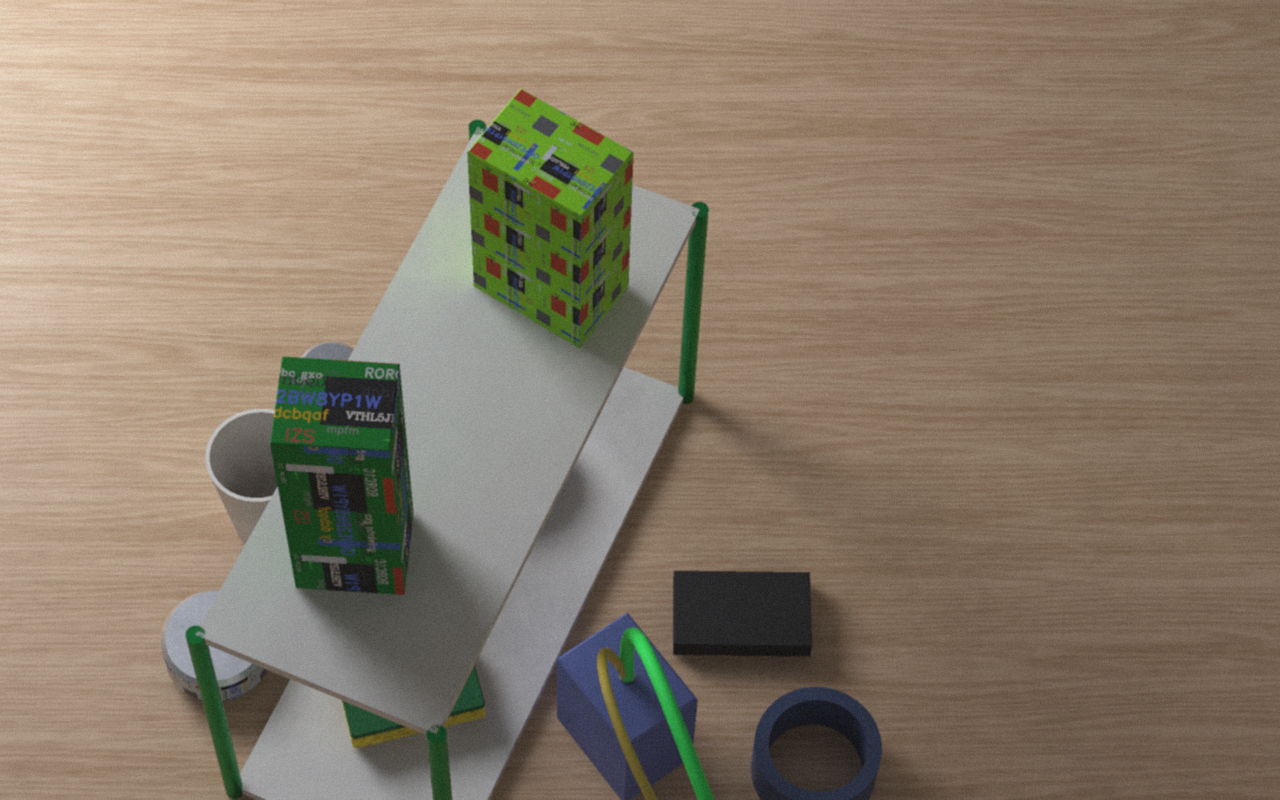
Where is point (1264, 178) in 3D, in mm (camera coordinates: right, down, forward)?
(546, -194, 2605)

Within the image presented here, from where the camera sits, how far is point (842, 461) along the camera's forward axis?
2.457m

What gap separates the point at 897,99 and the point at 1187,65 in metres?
0.265

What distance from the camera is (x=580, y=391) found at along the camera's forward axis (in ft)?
7.072

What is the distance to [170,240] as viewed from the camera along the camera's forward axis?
2.548 metres

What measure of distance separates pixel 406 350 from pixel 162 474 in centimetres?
36.0

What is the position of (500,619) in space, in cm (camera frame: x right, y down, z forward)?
(-11.1, 17.5, 236.8)

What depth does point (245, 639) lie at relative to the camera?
6.735 feet

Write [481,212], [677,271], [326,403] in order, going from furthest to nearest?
[677,271], [481,212], [326,403]

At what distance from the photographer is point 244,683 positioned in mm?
2323

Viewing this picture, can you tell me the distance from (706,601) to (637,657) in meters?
0.145

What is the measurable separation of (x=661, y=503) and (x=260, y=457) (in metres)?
0.327

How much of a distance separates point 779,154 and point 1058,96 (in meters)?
0.258

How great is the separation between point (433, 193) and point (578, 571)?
1.278 feet

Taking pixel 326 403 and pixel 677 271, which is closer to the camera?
pixel 326 403

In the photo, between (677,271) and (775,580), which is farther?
(677,271)

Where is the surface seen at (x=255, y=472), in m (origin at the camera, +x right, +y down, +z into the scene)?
(-0.310, 0.058, 2.401)

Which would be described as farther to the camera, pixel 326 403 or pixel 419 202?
pixel 419 202

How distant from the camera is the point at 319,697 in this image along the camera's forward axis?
7.649 ft

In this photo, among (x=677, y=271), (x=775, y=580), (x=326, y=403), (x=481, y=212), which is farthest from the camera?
(x=677, y=271)

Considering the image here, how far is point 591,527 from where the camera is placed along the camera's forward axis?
2.410m

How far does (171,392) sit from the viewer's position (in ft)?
8.118

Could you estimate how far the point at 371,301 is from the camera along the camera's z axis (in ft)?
8.275
